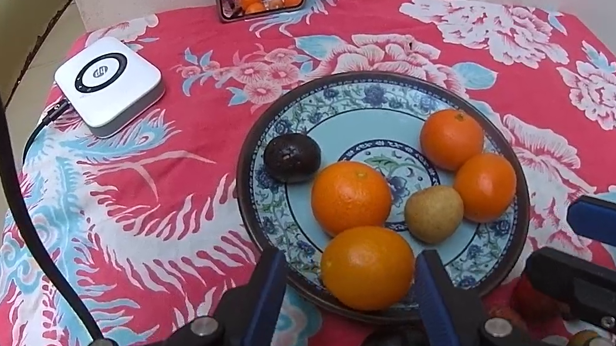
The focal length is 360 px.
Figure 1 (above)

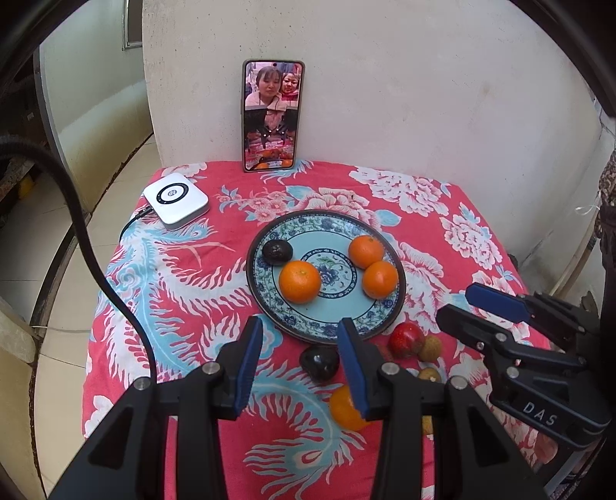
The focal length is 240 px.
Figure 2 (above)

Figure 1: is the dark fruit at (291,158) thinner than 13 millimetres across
no
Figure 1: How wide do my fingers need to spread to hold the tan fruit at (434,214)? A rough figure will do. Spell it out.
twenty-seven millimetres
